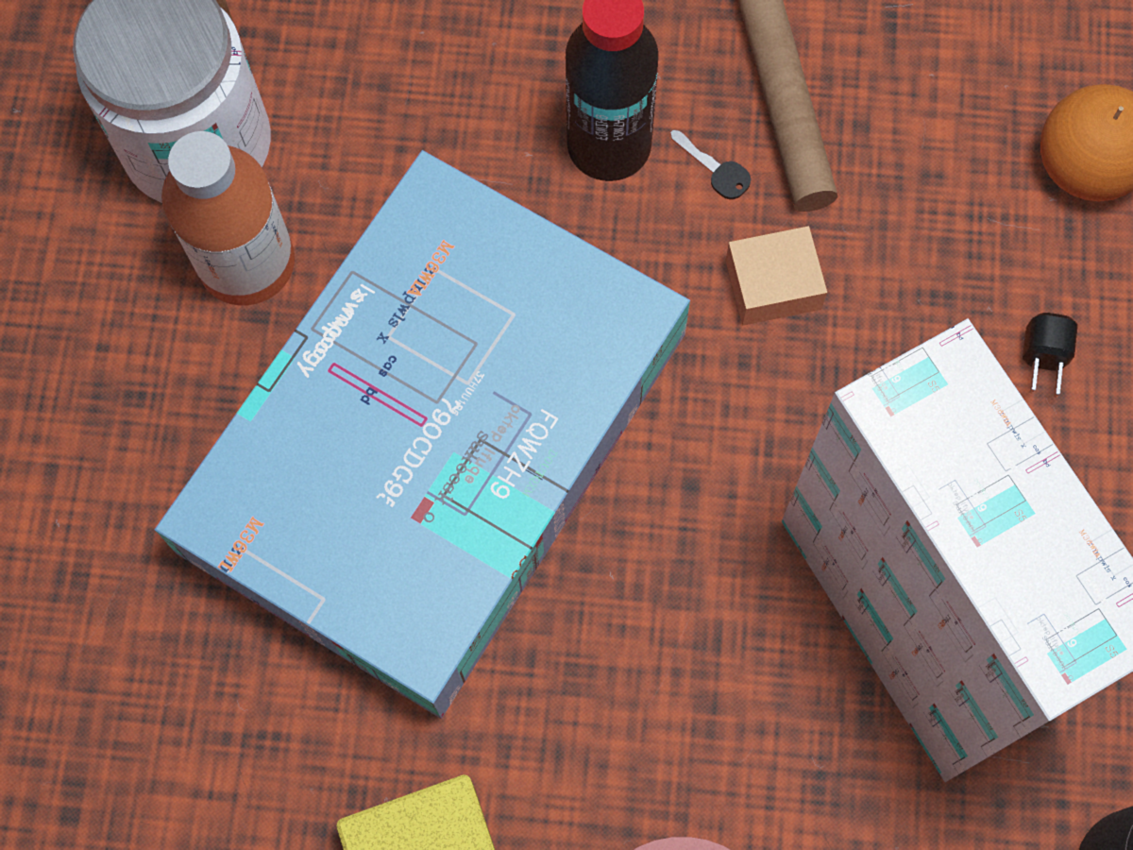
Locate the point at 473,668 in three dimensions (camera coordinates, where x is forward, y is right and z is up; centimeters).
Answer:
(89.9, -4.7, -12.4)

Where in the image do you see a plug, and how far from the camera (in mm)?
(1049, 345), 921 mm

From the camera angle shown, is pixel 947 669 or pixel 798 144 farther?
pixel 798 144

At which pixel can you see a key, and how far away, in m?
(721, 173), 0.981 m

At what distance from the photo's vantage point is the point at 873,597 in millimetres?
828

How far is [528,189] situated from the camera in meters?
0.98

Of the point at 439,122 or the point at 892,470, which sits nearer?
the point at 892,470

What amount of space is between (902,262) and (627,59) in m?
0.20

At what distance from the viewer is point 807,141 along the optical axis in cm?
96.2

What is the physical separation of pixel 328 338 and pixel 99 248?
163 millimetres

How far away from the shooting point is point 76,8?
1.02m

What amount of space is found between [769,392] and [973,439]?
0.24 meters

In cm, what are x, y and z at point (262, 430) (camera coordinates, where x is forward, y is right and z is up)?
(88.7, -15.3, -0.3)

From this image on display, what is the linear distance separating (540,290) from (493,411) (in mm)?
70

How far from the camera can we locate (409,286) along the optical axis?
91.0 cm

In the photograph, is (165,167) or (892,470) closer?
(892,470)

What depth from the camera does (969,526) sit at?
0.70 metres

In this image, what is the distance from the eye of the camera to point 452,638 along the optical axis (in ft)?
2.80

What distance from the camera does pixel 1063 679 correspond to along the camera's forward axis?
686 mm
